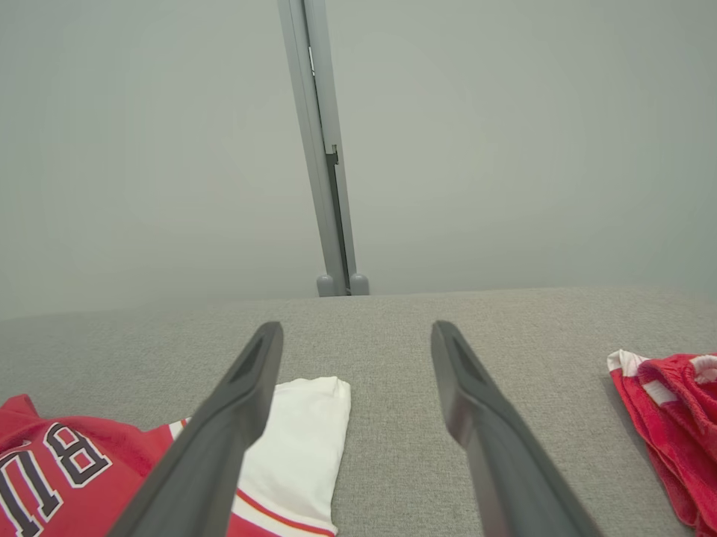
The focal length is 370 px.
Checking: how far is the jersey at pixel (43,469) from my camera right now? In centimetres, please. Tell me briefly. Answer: Somewhere near 20 cm.
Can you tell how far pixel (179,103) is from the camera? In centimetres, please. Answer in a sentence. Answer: The depth is 67 cm.
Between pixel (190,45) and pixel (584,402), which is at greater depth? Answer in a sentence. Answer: That's pixel (190,45).
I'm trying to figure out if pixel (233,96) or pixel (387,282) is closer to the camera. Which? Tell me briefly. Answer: Closer: pixel (233,96)
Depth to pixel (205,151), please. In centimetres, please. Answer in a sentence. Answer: Its depth is about 71 cm.
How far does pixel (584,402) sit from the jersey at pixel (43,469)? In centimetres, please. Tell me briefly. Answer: About 37 cm, straight-line.
